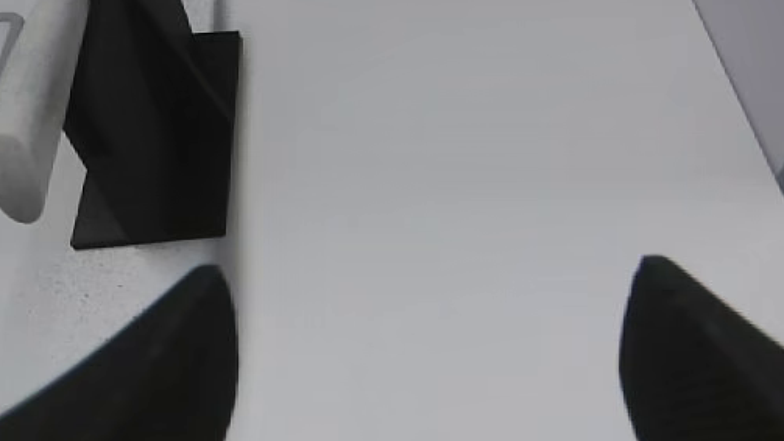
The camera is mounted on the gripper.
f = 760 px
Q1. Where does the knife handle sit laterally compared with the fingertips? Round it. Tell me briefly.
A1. 0.14 m to the left, more or less.

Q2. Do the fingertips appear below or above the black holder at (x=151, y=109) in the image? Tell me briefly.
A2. The fingertips appear below the black holder at (x=151, y=109) in the image.

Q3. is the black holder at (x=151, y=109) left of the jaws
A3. yes

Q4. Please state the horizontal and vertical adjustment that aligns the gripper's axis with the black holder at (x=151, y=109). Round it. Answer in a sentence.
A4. It's 0.14 m to the left and 0.06 m down in the gripper's frame.

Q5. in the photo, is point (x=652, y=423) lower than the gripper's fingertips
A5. Yes.

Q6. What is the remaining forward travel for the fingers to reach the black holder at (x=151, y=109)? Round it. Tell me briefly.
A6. Approx. 0.27 m.

